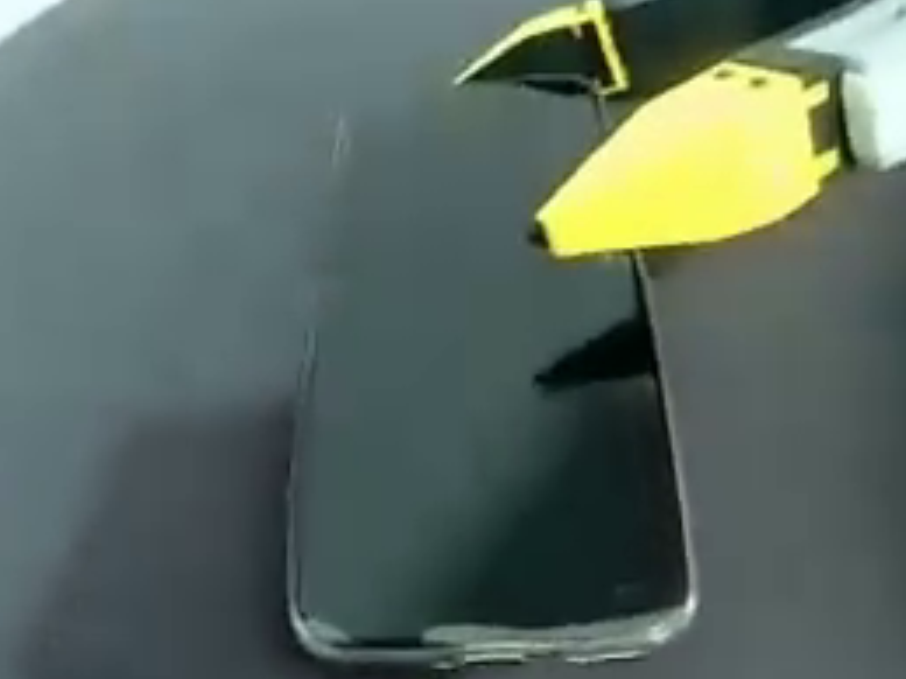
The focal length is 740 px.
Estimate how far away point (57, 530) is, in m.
0.150
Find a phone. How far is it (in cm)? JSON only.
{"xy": [484, 498], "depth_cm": 14.6}
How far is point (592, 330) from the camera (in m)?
0.162
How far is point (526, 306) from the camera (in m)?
0.169
